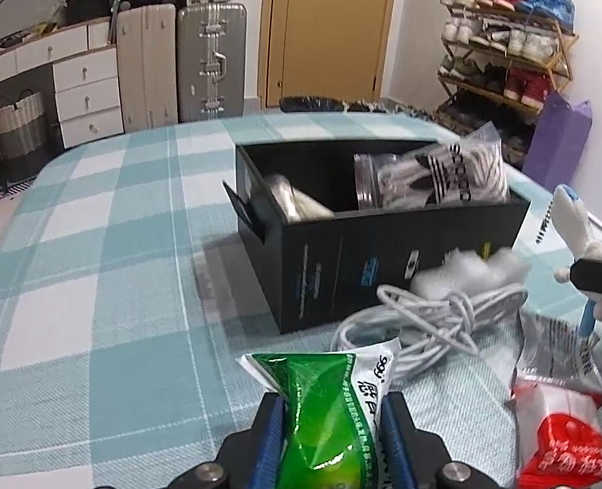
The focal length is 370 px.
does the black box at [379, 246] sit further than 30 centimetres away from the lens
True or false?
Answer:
false
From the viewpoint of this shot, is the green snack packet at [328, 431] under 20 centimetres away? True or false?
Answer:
true
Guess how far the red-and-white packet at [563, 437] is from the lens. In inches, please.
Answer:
4.8 inches
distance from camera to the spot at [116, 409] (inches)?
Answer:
6.0 inches
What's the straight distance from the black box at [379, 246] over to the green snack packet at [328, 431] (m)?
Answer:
0.109 metres
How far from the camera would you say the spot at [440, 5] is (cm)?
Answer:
187.0 centimetres
